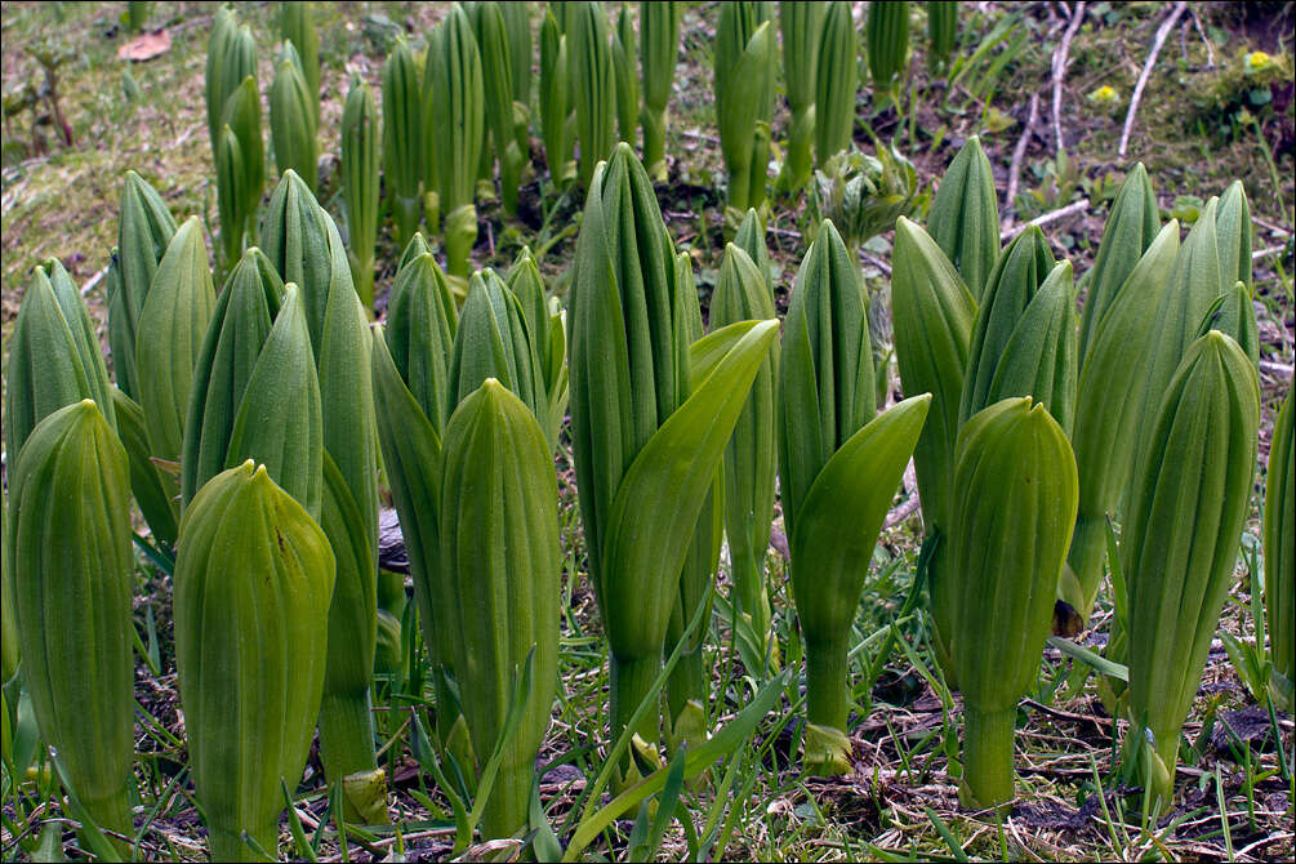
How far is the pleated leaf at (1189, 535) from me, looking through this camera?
about 64.0 centimeters
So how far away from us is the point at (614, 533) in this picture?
about 63.8 centimeters
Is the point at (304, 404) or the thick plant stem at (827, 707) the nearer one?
the point at (304, 404)
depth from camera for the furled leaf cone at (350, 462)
about 65.6 centimeters
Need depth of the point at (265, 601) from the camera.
about 58.5 centimeters
